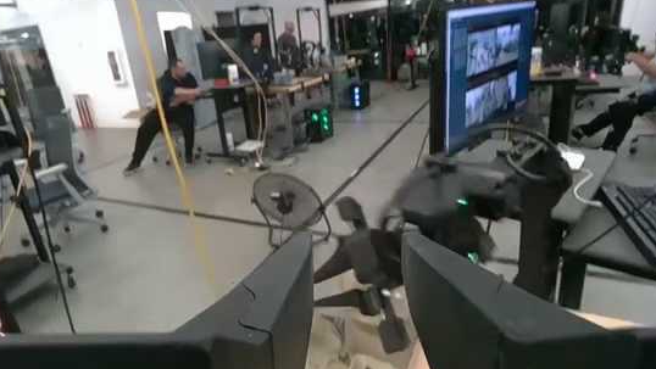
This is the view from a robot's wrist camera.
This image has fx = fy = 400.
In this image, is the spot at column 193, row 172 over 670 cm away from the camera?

No

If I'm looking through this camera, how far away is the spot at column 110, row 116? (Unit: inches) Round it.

Around 241 in

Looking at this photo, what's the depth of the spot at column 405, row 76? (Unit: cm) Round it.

Around 658 cm

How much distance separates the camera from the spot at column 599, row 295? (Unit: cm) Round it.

Around 220 cm

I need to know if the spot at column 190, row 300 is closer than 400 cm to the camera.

Yes

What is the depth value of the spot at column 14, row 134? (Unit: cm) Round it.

Around 231 cm

